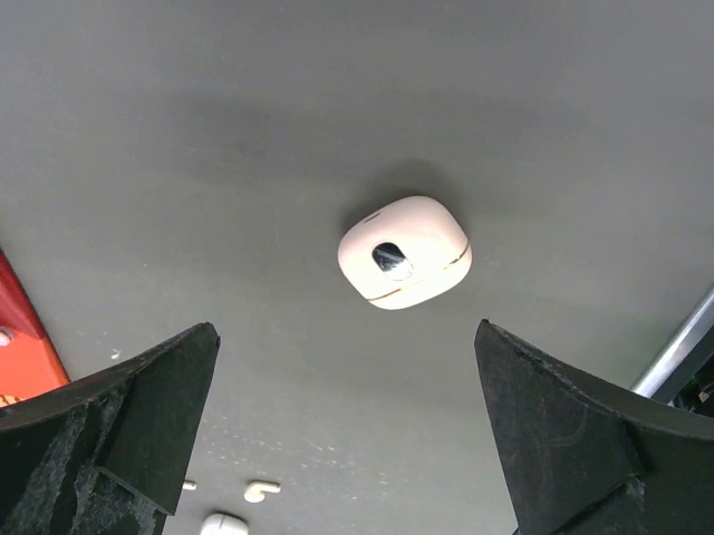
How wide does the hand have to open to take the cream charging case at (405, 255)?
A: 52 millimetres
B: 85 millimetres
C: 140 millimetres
A
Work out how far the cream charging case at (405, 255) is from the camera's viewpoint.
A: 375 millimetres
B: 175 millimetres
B
